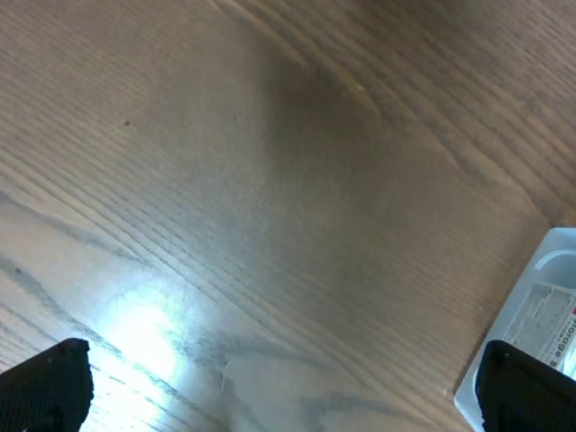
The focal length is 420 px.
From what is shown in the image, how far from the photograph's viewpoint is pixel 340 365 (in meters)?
0.32

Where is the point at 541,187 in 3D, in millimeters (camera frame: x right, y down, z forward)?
(198, -22, 329)

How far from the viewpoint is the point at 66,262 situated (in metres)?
0.29

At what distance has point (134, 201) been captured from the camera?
0.974 ft

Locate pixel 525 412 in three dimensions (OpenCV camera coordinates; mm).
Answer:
(44, 36, 78)

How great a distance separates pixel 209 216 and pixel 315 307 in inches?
4.10

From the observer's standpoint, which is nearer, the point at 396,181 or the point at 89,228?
the point at 89,228

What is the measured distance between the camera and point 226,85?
0.30 metres

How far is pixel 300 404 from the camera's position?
12.58 inches

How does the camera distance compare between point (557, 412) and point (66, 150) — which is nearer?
point (557, 412)

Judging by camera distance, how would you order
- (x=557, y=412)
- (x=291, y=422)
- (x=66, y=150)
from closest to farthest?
1. (x=557, y=412)
2. (x=66, y=150)
3. (x=291, y=422)

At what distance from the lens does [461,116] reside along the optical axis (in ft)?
1.04

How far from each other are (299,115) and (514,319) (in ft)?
0.71

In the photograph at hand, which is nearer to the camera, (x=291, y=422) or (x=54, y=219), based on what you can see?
(x=54, y=219)

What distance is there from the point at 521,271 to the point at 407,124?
0.482 feet

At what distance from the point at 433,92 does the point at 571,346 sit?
0.19m

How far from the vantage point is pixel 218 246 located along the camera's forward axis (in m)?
0.30

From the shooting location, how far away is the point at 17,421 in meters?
0.07

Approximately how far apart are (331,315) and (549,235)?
18.1 cm

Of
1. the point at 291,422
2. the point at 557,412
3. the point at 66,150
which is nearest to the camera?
the point at 557,412

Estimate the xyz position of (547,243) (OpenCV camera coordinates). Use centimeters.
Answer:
(19.9, 2.1, 32.4)

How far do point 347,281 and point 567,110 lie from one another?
0.22 m

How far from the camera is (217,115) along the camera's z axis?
0.30 metres
